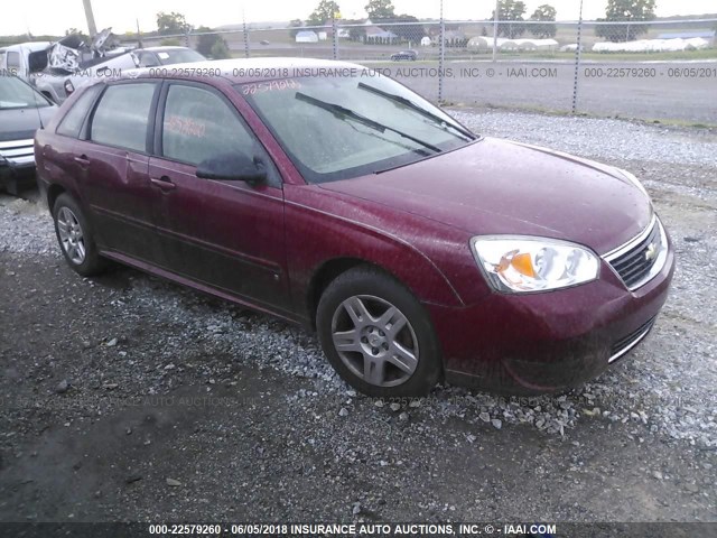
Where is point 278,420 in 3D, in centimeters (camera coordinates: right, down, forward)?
(-41, 78, 310)

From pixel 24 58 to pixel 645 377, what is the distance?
15.2 m

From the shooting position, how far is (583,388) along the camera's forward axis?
3.21 m

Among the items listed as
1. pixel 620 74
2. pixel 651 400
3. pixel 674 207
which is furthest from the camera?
pixel 620 74

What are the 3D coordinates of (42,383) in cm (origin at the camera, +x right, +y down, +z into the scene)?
(-185, 67, 354)

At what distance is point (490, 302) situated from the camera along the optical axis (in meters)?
2.62

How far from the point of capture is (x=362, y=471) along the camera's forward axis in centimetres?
274

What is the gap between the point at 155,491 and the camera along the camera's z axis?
268 cm

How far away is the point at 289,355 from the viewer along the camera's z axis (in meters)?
3.69

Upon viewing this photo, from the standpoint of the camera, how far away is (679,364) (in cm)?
337

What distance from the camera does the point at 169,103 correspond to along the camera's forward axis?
3.91 metres

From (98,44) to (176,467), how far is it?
562 inches

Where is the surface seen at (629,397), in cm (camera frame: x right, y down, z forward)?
(139, 66, 312)

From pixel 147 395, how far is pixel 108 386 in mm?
282

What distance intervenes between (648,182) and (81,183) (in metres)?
5.78

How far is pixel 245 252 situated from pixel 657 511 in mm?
2374

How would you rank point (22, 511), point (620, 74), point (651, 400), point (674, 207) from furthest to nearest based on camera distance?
point (620, 74)
point (674, 207)
point (651, 400)
point (22, 511)

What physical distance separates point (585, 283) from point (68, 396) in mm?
2801

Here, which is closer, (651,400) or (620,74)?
(651,400)

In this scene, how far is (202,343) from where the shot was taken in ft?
12.8

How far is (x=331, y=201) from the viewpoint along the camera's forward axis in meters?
3.05

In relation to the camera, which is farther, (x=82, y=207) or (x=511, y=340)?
(x=82, y=207)
